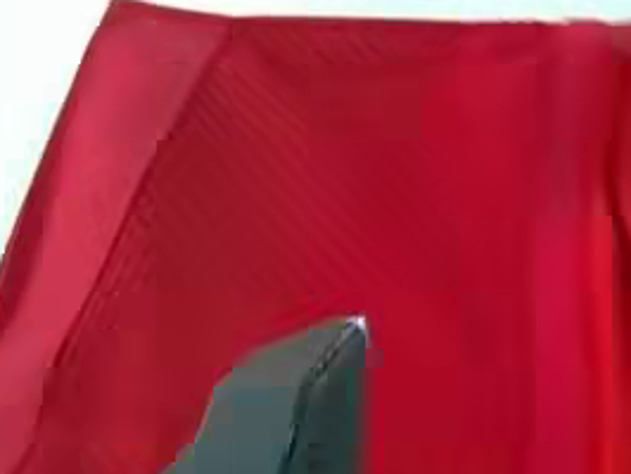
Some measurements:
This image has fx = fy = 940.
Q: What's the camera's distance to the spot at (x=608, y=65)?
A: It's 22.4 cm away.
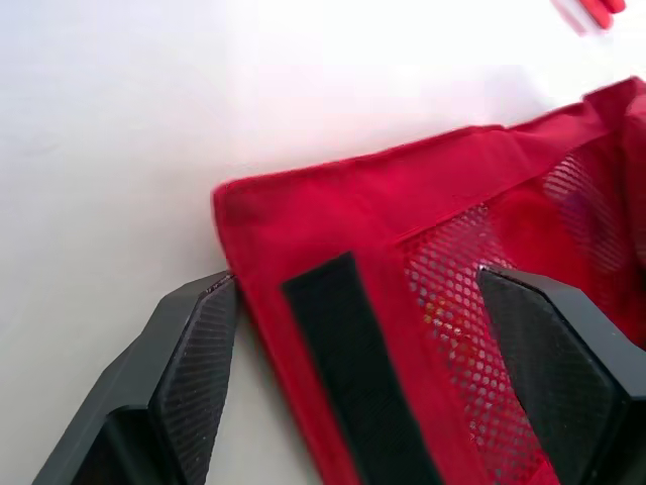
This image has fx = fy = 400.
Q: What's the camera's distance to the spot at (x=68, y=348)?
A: It's 8.1 cm away.
